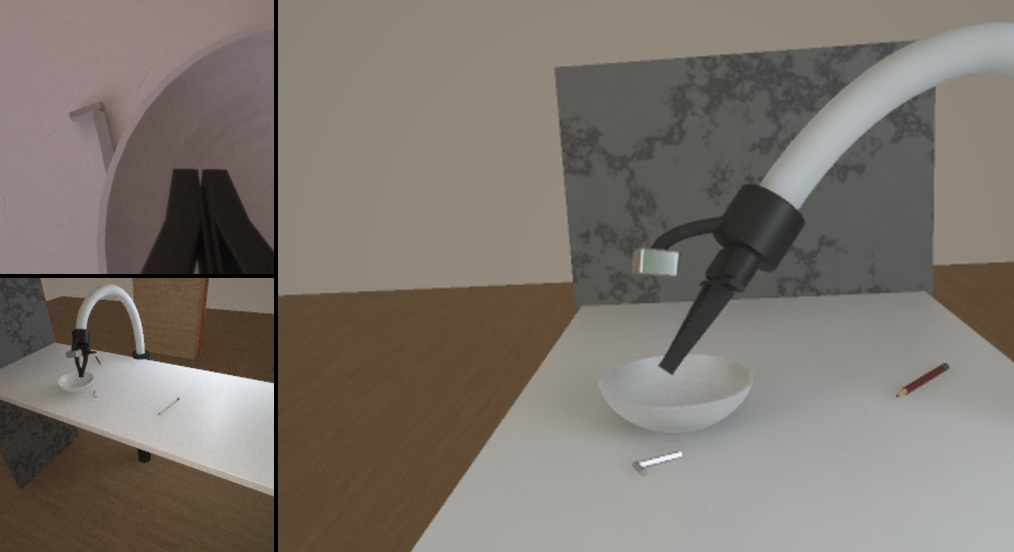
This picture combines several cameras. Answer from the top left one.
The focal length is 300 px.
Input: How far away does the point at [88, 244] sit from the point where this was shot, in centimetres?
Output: 16 cm.
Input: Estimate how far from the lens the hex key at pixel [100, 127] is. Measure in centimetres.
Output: 16 cm.
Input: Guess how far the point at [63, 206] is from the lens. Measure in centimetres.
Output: 17 cm.
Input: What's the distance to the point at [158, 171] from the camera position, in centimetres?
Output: 13 cm.
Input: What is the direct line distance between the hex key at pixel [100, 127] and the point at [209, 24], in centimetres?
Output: 8 cm.
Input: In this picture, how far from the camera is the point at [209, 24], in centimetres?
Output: 16 cm.
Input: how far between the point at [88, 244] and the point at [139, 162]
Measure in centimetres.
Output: 6 cm.
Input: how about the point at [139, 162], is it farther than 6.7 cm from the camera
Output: Yes.
